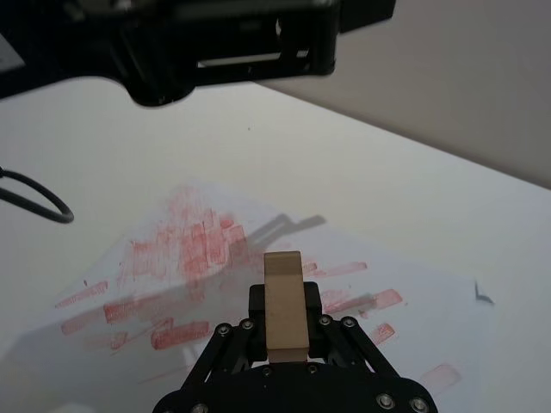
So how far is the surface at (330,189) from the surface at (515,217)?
Roughly 16.0 cm.
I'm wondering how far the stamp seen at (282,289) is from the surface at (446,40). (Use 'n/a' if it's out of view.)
27.5 cm or so.
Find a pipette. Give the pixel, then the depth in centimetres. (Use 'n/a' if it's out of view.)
n/a
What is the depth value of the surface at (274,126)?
Around 41.0 cm.
